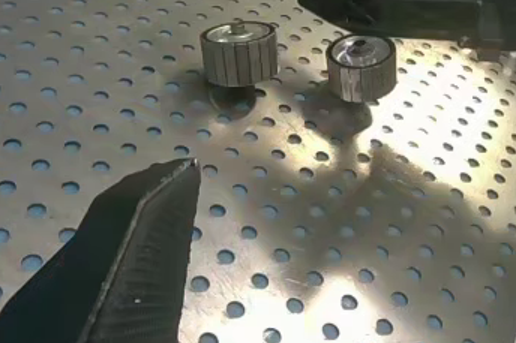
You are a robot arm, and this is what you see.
* **the short ribbed silver-grey metal roller at pixel column 239, row 51 physical width:** 3 centimetres
